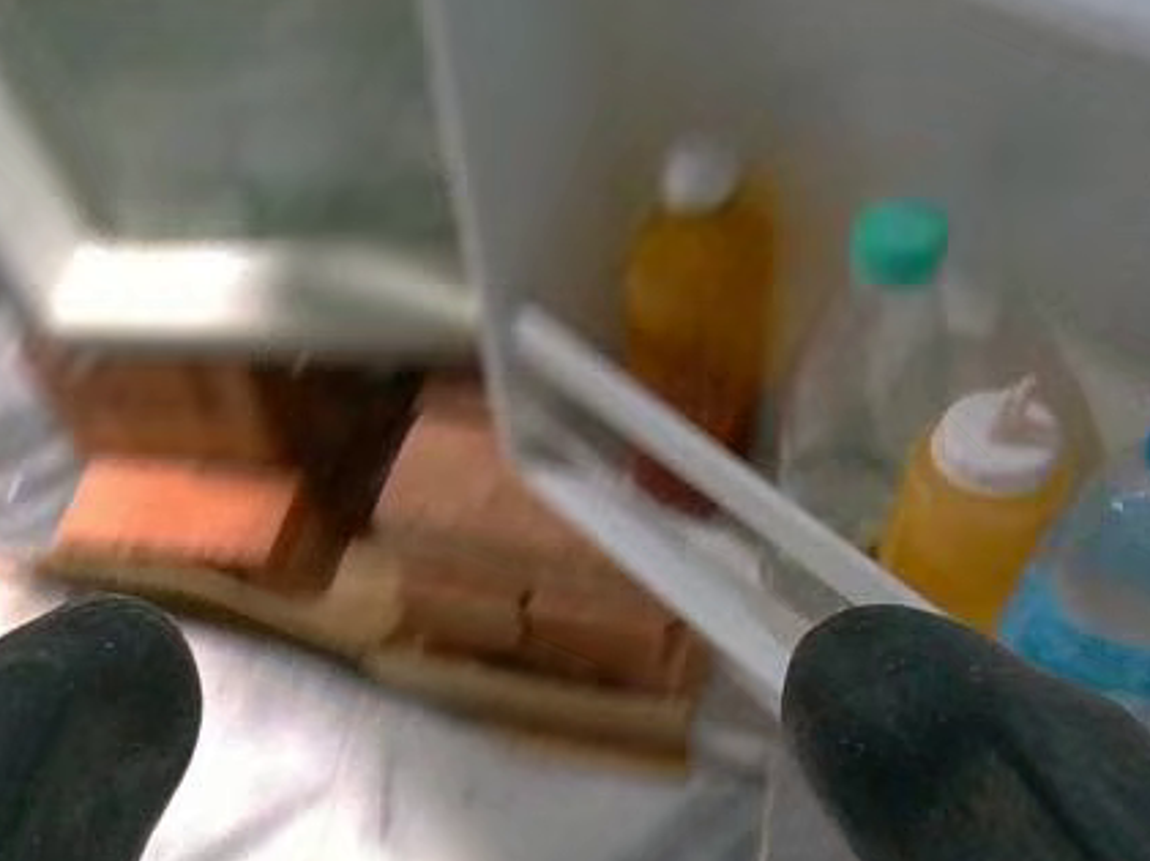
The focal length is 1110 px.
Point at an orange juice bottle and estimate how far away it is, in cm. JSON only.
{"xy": [700, 277], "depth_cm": 46.3}
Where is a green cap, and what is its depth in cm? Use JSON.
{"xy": [900, 236], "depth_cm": 37.3}
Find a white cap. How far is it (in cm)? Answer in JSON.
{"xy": [998, 441], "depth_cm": 38.9}
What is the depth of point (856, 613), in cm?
9.6
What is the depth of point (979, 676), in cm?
7.9
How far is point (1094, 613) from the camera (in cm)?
38.5
